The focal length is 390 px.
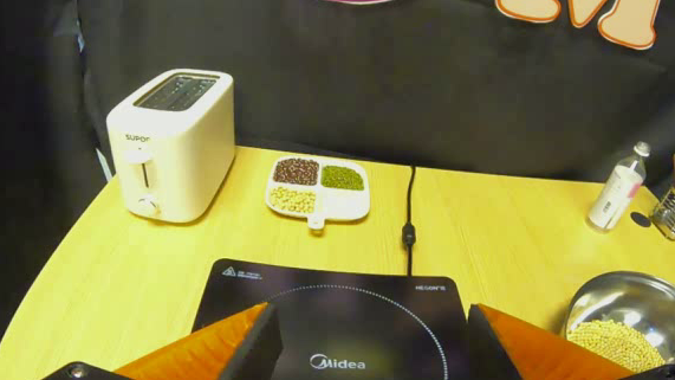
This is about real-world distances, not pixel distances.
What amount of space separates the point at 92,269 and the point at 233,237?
196 millimetres

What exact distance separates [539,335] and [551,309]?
0.37 m

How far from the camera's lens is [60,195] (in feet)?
2.09

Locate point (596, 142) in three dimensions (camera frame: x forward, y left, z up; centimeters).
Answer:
(60.3, -49.9, 9.1)

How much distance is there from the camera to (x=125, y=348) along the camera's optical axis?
312 mm

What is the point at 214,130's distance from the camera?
0.50m

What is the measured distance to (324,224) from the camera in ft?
1.72

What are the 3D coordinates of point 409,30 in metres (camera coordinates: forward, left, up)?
(0.513, -0.106, 0.271)

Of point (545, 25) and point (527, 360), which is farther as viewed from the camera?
point (545, 25)

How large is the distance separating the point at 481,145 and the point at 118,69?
69.0 centimetres

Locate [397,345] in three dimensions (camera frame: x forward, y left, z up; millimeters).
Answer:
(322, -52, -165)

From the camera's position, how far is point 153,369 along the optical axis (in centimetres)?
9.8

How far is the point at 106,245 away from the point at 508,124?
661mm

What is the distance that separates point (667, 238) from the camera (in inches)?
20.38

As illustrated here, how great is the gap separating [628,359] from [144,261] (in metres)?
0.60

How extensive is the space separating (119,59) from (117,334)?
0.53m

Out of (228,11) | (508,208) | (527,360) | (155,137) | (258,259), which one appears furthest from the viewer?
(508,208)

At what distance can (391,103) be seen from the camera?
1.957ft

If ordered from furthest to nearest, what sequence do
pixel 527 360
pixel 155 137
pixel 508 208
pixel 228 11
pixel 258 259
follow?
pixel 508 208
pixel 228 11
pixel 258 259
pixel 155 137
pixel 527 360

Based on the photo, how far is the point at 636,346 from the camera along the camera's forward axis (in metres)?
0.32

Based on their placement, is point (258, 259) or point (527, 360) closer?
point (527, 360)

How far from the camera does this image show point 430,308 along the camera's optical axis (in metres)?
0.36
